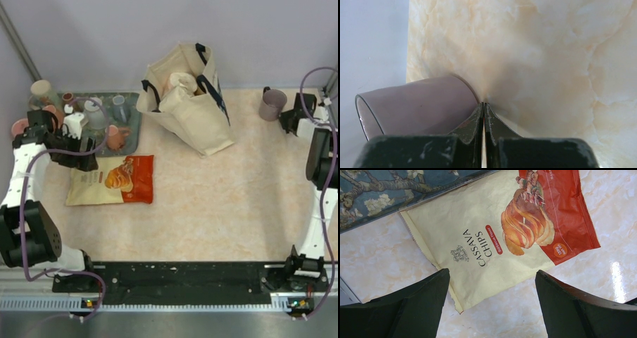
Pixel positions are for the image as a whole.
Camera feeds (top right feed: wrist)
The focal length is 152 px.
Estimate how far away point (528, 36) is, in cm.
10.4
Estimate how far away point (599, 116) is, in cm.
9.0
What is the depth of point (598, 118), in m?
0.090
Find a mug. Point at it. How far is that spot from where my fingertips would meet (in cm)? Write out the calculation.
Where the fingertips would meet: at (484, 105), depth ≈ 14.9 cm
Mug: at (417, 105), depth ≈ 11.8 cm
Ahead = object depth − fingertip depth = 11.8 − 14.9 = -3.1 cm
Right of the fingertips ≈ -5.2 cm
Down from the fingertips ≈ -0.5 cm
Straight-line distance = √(ahead² + right² + down²) = √((-3.1)² + (-5.2)² + (-0.5)²) = 6.1 cm
